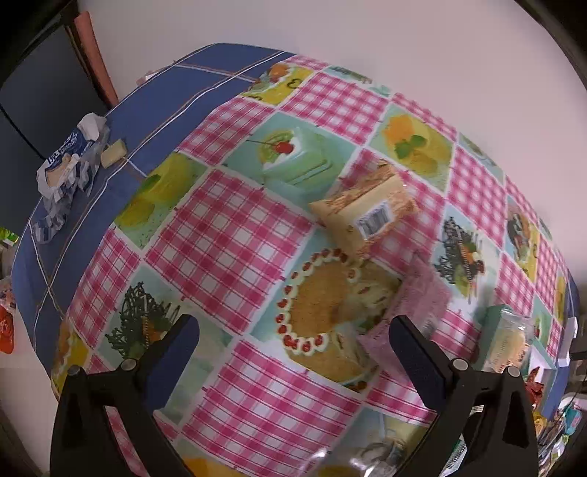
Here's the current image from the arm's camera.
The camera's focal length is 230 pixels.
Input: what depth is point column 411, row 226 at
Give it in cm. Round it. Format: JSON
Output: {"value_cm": 22}
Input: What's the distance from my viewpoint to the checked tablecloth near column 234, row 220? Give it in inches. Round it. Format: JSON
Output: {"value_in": 8}
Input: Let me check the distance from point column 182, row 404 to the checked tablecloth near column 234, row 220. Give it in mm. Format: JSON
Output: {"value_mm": 184}
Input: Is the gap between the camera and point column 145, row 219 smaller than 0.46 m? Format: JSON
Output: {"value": true}
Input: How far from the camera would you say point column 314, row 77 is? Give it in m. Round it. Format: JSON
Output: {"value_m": 0.28}
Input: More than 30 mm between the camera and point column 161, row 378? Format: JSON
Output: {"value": true}
